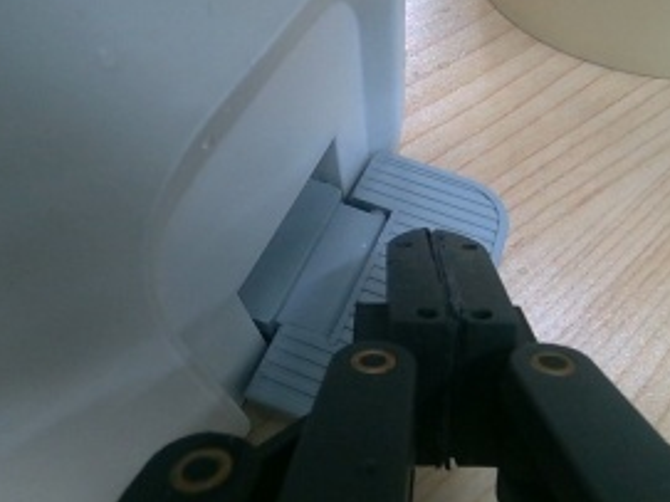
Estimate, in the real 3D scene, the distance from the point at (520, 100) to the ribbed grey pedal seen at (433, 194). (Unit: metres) 0.053m
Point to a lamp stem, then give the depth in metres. lamp stem not found
